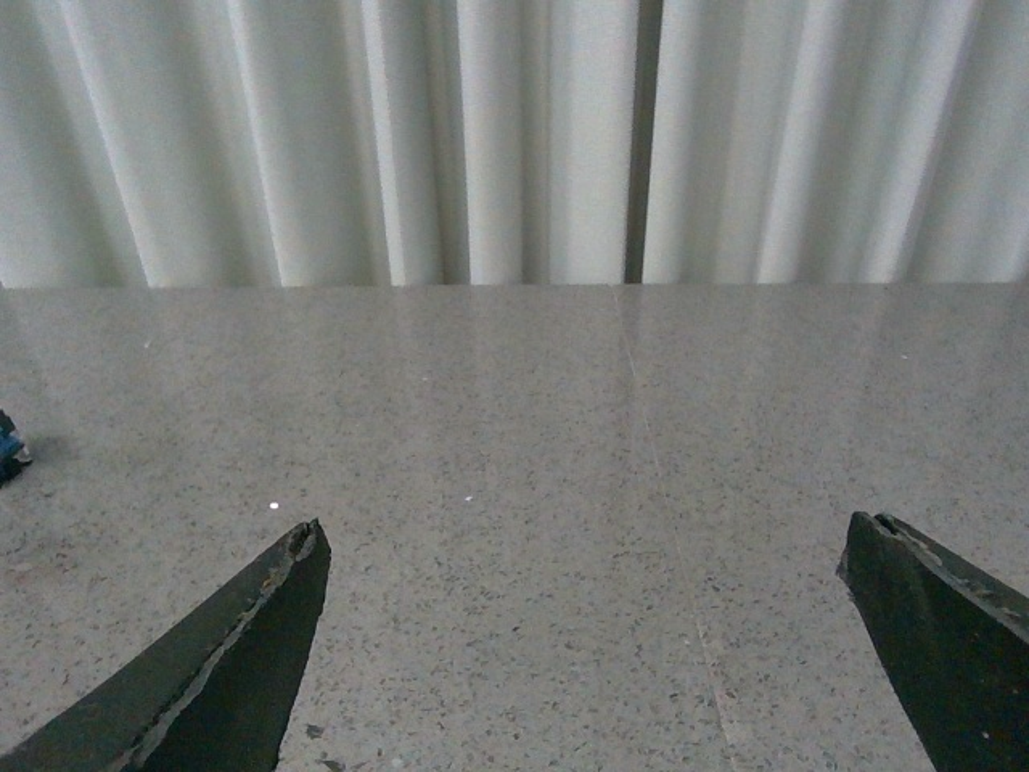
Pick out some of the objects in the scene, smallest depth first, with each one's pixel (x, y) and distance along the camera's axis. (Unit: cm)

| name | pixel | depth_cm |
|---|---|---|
| dark blue object | [15, 457] | 38.4 |
| white curtain | [143, 142] | 60.7 |

